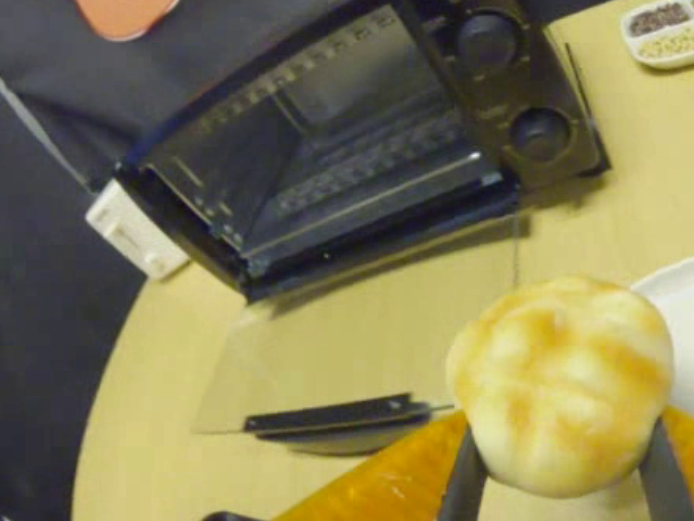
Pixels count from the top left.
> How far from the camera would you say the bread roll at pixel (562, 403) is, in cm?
10.9 centimeters or so.
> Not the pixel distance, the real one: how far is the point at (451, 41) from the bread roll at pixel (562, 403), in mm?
approx 241 millimeters
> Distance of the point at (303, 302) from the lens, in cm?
Maybe 46.0 centimeters.
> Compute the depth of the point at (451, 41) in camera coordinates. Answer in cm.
I'd estimate 26.4 centimeters.
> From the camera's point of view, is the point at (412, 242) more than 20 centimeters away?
Yes
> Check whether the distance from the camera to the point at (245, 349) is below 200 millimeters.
No
